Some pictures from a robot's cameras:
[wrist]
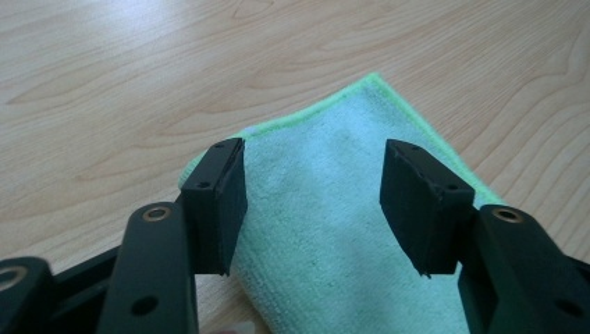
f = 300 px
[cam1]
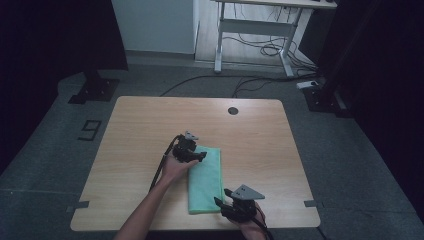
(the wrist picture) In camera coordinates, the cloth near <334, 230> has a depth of 12 cm.
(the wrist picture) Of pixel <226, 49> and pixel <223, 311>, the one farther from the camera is pixel <226, 49>.
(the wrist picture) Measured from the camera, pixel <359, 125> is 16 cm away.
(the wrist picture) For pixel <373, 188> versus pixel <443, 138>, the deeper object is pixel <443, 138>.
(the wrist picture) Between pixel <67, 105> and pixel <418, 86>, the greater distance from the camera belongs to pixel <418, 86>.
